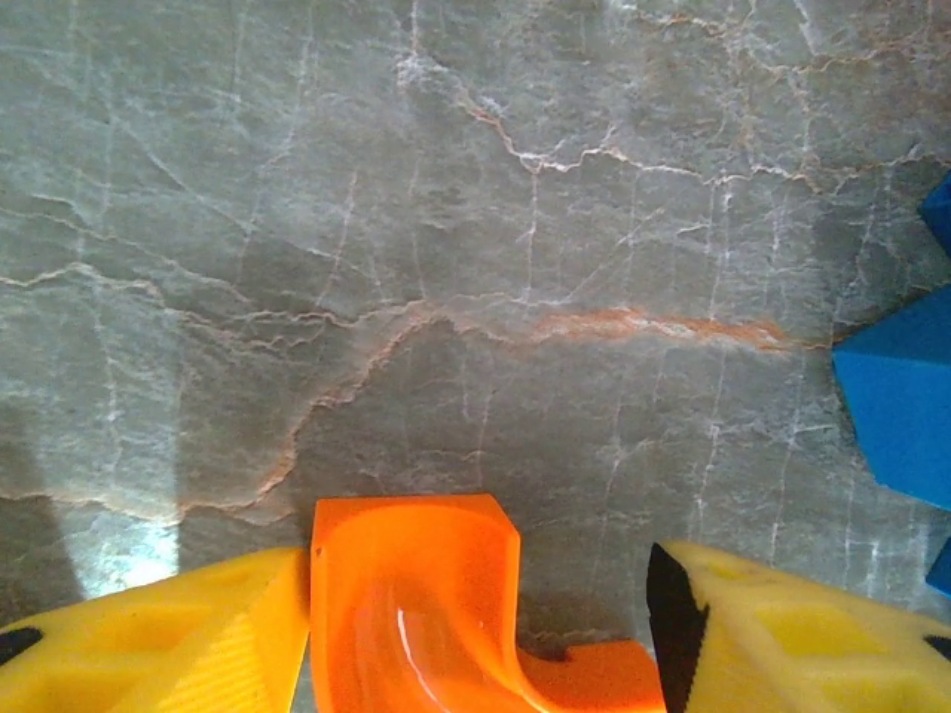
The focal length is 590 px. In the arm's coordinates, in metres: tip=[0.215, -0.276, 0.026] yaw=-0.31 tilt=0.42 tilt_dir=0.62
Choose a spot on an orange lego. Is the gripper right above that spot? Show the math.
Orange lego: at (413, 575)
Where the gripper would land: (475, 574)
Error right in the picture: about -0.011 m
Error up in the picture: about 0.001 m
Picture right, in the arm's axes = (cos(yaw), sin(yaw)) = (cos(-0.31), sin(-0.31)) = (0.952, -0.305)
Picture up, in the arm's axes = (-sin(yaw), cos(yaw)) = (0.305, 0.952)
Move = error right * picture right + error up * picture up = -0.011 * (0.952, -0.305) + 0.001 * (0.305, 0.952) = (-0.010, 0.004) m
New position = tip + move = (0.215, -0.276) + (-0.010, 0.004) = (0.205, -0.272) m
Distance to move = sqrt((-0.010)^2 + 0.004^2) = 0.011 m
Lined up (within 0.02 m)? 0.011 < 0.02, so yes
